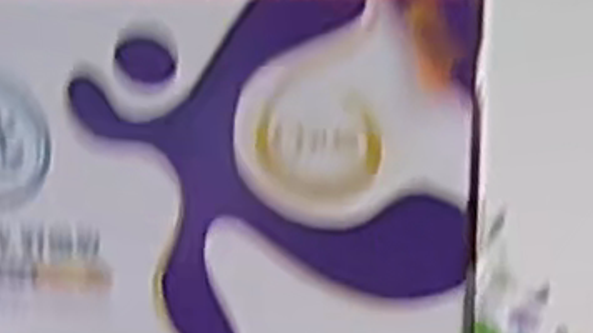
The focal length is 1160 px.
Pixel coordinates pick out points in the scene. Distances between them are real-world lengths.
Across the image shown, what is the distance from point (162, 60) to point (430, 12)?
126 millimetres

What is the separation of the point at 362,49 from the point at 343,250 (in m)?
0.120

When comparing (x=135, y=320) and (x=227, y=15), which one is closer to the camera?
(x=227, y=15)

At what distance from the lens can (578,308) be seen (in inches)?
22.23

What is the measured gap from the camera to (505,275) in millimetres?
562

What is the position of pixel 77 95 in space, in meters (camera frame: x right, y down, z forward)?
(-0.106, -0.034, 0.560)

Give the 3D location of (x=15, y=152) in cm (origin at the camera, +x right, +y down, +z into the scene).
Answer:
(-14.1, -0.7, 58.2)

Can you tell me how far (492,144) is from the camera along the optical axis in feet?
1.740

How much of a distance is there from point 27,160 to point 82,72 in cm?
6.2

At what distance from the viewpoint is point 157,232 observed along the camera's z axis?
59.7 cm

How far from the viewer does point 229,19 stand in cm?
52.8

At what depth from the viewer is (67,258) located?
0.609m

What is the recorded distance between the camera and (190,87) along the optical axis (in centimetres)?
54.7

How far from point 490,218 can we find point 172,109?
0.524 ft

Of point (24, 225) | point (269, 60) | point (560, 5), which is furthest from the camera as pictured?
point (24, 225)

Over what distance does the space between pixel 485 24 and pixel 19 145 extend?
0.237 m

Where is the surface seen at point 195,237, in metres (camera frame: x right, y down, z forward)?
(-0.052, 0.036, 0.595)

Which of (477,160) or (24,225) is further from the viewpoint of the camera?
(24,225)

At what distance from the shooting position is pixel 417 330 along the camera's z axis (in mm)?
626

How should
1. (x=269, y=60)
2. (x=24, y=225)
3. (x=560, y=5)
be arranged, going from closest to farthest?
(x=560, y=5) < (x=269, y=60) < (x=24, y=225)

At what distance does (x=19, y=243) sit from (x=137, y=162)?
8.7 centimetres

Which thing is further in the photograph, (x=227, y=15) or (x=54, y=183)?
(x=54, y=183)

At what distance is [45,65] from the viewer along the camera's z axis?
55.6 centimetres
